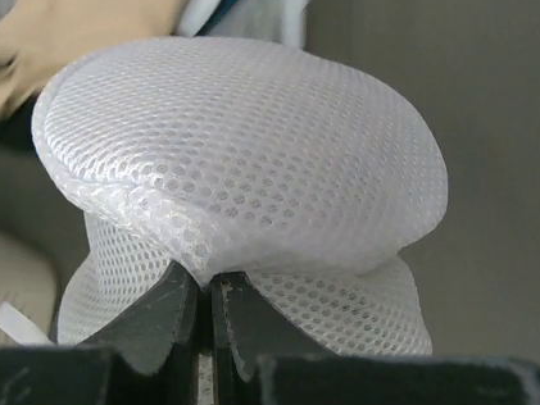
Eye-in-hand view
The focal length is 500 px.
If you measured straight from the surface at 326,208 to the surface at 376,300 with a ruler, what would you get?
33mm
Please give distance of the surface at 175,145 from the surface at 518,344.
295mm
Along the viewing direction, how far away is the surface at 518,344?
339mm
